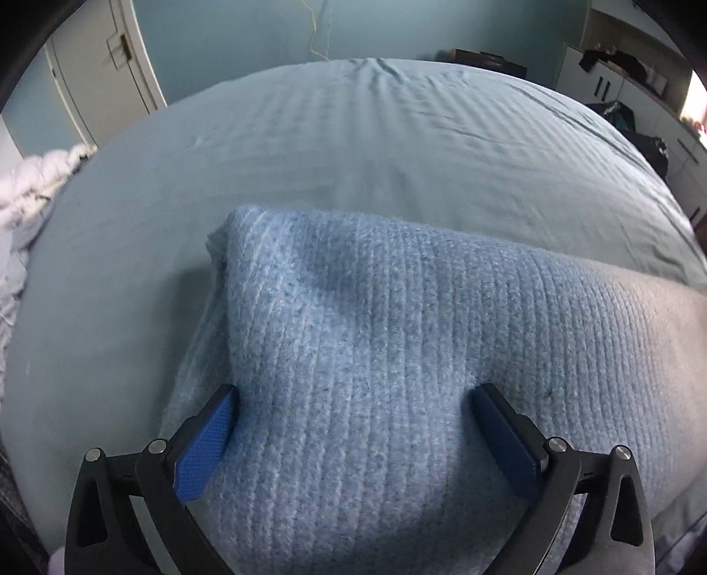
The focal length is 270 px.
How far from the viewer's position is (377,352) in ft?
0.360

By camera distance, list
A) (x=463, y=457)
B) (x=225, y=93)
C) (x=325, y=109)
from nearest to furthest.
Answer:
(x=463, y=457) < (x=325, y=109) < (x=225, y=93)

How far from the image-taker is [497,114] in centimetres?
30.3

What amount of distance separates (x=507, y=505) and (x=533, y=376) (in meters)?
0.058

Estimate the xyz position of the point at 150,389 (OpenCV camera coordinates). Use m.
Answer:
(-0.153, 0.062, 0.151)

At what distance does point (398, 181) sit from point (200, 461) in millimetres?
241

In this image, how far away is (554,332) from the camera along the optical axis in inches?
4.10

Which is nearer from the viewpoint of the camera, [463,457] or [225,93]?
[463,457]

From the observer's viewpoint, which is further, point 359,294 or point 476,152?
point 476,152

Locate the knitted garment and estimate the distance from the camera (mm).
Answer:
(397, 335), 113 mm

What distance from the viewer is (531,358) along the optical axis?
104 mm

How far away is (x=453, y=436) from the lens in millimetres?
95

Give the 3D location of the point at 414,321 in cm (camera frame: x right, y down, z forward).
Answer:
(2.4, 0.7, 11.5)

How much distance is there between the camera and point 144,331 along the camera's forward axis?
0.171 meters

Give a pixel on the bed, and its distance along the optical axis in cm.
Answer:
[353,146], 25.3 cm

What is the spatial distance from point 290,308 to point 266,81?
1.872ft

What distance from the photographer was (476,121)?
28.4cm

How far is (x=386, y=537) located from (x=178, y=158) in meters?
0.448

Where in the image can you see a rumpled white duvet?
(31, 194)

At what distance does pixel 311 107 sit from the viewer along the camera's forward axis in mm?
309
